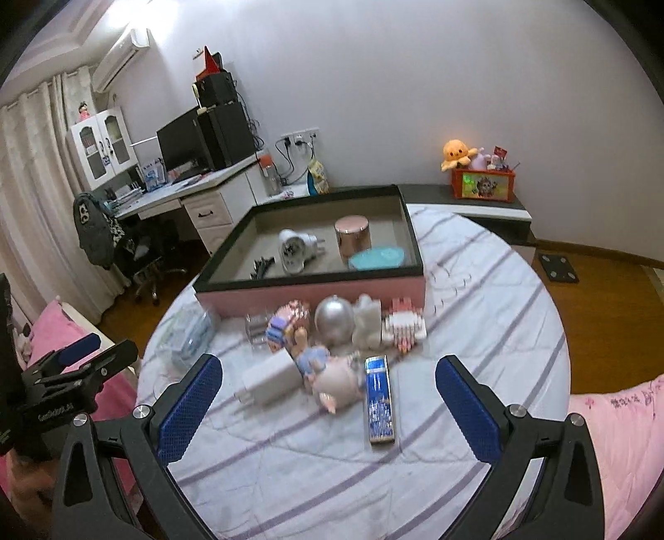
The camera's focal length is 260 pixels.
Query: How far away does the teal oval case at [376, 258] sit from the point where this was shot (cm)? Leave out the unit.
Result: 29.3
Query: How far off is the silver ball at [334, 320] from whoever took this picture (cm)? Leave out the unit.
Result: 24.7
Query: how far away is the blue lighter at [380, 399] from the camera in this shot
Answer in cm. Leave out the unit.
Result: 19.2
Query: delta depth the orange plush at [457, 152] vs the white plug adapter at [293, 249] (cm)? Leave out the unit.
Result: 64.6
